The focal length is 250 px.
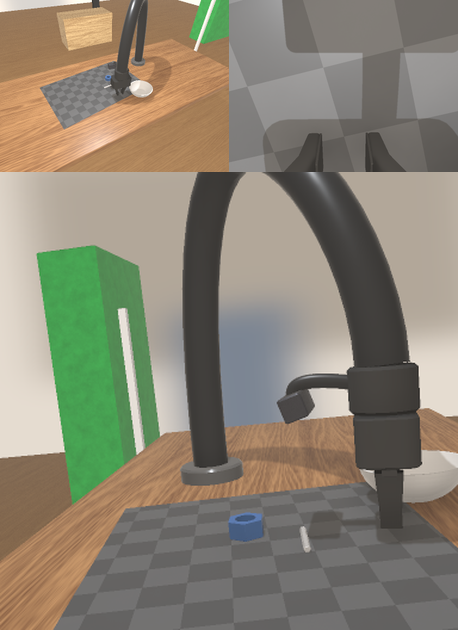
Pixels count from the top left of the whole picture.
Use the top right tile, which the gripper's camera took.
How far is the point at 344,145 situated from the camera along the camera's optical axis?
0.421ft

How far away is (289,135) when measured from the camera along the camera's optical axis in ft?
0.416

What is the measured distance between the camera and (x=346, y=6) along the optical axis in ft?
0.342

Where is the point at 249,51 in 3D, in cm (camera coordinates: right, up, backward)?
(-4.2, 1.5, -11.2)

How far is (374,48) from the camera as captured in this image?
0.110 m

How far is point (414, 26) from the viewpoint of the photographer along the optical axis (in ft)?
0.350

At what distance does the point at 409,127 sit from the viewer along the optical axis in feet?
0.407

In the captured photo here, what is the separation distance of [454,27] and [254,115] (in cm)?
10.0

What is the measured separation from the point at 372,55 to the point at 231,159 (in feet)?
0.293

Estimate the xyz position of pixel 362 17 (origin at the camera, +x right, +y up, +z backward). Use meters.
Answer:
(0.008, 0.029, -0.106)

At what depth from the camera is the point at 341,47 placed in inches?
4.35

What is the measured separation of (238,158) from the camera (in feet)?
0.432

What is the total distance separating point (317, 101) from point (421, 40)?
55mm

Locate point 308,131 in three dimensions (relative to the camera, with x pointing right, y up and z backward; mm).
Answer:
(-17, -22, -126)

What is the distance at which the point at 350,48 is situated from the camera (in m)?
0.110
